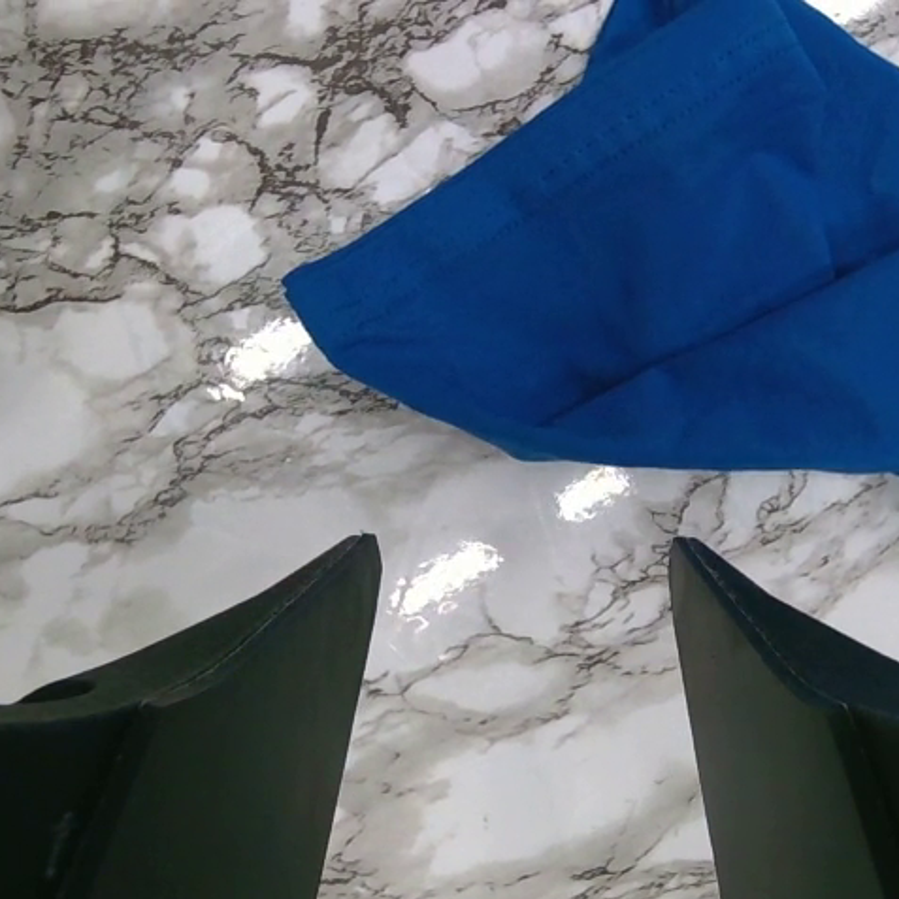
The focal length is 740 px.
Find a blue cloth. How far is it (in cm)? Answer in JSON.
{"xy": [752, 253], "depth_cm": 21.2}
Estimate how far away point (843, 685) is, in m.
0.076
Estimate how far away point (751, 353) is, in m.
0.211
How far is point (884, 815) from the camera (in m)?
0.055
